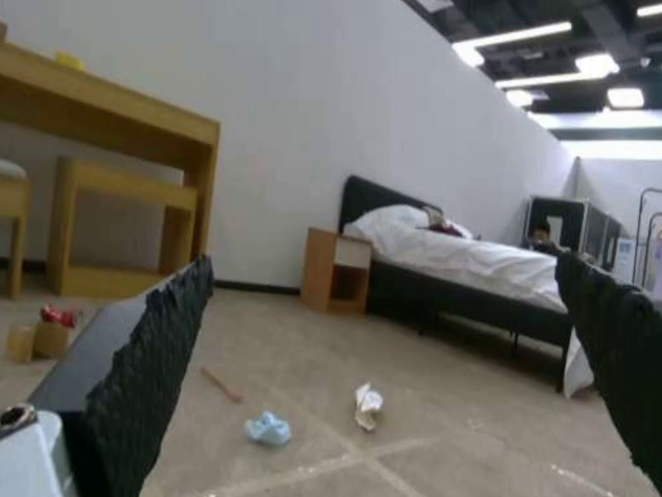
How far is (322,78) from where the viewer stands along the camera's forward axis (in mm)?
3347

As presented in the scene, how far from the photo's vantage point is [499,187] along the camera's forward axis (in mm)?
5116

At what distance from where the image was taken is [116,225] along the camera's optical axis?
2.546 meters

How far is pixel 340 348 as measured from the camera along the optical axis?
214.4cm

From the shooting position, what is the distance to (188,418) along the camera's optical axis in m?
1.127

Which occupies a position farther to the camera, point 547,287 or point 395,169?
point 395,169

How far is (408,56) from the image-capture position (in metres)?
3.929

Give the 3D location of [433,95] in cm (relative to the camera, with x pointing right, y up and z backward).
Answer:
(101.3, 113.6, -418.8)

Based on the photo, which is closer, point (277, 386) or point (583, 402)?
point (277, 386)

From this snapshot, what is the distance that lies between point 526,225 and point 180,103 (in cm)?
457.7

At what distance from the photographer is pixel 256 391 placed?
54.89 inches

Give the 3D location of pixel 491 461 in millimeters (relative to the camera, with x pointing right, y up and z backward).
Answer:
(480, -478, -1223)

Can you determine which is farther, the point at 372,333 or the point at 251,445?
the point at 372,333

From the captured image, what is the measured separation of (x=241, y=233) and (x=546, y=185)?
4.743m

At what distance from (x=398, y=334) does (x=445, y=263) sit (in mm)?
474

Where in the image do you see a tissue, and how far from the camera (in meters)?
(366,405), 1.319 meters

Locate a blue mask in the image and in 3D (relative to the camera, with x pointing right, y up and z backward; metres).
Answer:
(267, 431), at (-0.160, -0.346, -1.067)

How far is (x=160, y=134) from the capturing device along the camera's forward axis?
91.74 inches

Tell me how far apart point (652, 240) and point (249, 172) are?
3858mm
